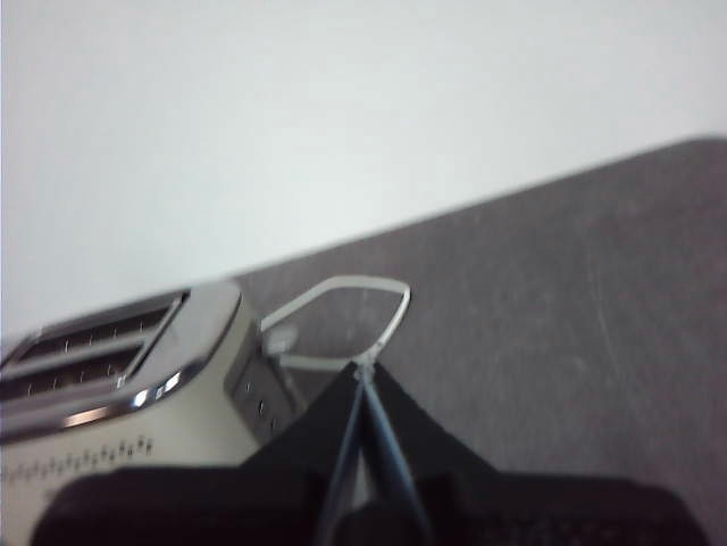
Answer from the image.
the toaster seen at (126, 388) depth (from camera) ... 32.0 cm
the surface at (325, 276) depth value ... 77.9 cm
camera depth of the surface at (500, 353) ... 50.9 cm
